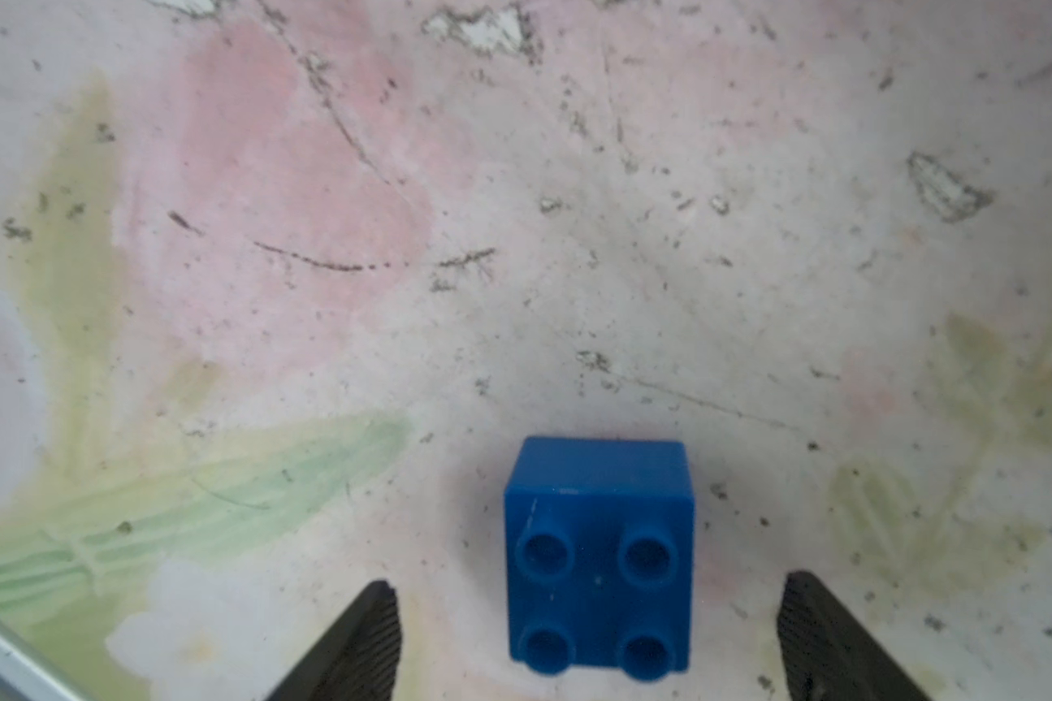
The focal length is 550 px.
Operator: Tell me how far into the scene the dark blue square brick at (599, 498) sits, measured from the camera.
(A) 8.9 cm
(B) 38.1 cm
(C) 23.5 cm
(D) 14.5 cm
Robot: A
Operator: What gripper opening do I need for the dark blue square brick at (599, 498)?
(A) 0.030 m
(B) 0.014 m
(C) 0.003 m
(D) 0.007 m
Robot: A
